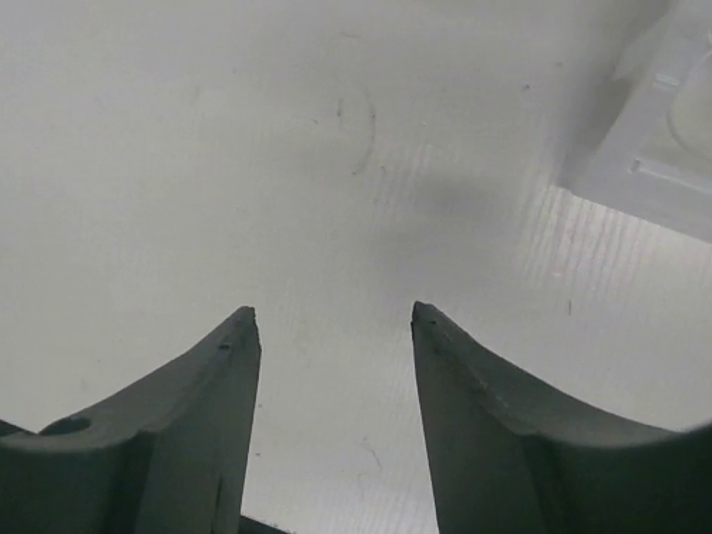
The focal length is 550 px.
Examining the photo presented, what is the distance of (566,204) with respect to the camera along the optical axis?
0.809ft

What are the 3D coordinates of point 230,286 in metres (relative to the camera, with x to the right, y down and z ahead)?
(-0.067, 0.010, 0.292)

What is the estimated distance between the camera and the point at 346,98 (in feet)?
0.856

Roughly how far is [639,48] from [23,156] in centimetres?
32.0

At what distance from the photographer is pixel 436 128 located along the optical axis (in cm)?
25.4

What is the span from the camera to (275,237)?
281mm

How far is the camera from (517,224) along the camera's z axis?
25.3 cm

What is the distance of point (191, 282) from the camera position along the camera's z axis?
29.7cm

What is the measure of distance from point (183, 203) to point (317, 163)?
77mm

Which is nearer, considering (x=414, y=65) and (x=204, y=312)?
(x=414, y=65)

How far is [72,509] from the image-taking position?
5.1 cm

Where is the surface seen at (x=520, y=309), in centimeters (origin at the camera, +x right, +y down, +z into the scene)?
(7.6, 2.0, 26.0)

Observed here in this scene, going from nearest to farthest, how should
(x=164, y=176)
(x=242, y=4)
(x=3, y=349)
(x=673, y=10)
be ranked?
(x=673, y=10), (x=242, y=4), (x=164, y=176), (x=3, y=349)

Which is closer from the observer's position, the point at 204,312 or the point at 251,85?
the point at 251,85

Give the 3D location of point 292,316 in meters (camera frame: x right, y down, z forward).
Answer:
(-0.033, 0.026, 0.287)

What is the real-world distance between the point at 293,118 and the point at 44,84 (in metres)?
0.148

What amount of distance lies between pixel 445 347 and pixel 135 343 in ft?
0.814

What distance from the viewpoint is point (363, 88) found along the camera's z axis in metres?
0.258

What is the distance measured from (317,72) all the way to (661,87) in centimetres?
15.0

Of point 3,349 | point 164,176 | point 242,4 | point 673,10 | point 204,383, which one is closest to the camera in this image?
point 204,383

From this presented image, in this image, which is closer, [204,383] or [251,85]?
[204,383]

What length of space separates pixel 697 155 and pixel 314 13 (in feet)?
0.589

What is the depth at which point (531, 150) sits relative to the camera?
0.808 ft
